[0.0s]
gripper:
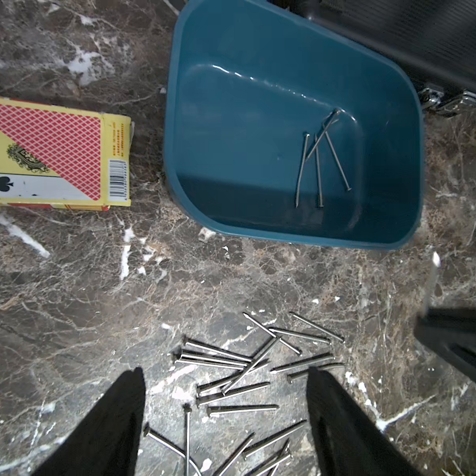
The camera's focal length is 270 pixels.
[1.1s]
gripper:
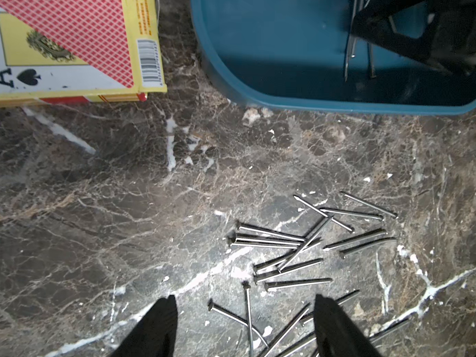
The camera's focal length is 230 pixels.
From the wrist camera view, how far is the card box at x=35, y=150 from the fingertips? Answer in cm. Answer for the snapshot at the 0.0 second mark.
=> 18.5 cm
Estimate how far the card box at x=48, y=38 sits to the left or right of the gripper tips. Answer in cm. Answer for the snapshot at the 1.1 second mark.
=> 12.1 cm left
